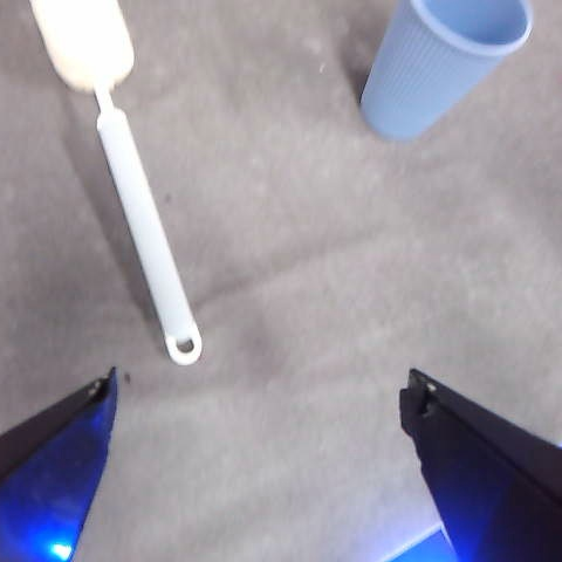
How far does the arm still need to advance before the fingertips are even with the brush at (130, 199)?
20.5 centimeters
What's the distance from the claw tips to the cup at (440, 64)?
28.0 centimeters
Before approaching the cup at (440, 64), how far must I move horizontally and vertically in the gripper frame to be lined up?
right by 11.1 centimeters, up by 8.2 centimeters
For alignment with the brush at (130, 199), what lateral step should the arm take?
left by 8.0 centimeters
